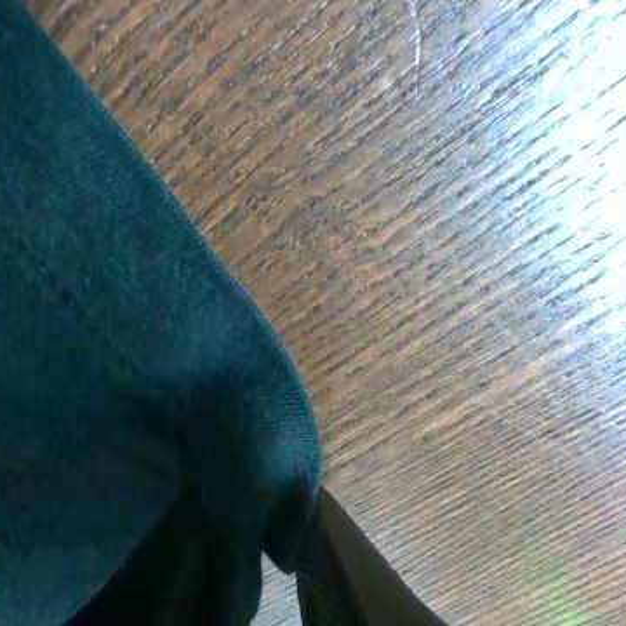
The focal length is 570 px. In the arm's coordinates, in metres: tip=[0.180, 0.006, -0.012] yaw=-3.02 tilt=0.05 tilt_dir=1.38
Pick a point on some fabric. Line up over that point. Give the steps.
Fabric: at (0, 372)
Where the gripper would land: (251, 518)
Error right in the image: about -0.037 m
Error up in the image: about 0.028 m
Image right, in the arm's axes = (cos(yaw), sin(yaw)) = (cos(-3.02), sin(-3.02)) = (-0.993, -0.121)
Image up, in the arm's axes = (-sin(yaw), cos(yaw)) = (0.121, -0.993)
Move = error right * image right + error up * image up = -0.037 * (-0.993, -0.121) + 0.028 * (0.121, -0.993) = (0.040, -0.023) m
Target = tip + move = (0.180, 0.006) + (0.040, -0.023) = (0.220, -0.017) m
Distance to move = sqrt(0.040^2 + (-0.023)^2) = 0.046 m
Lined up before the move (within 0.02 m)? 0.046 >= 0.02, so no
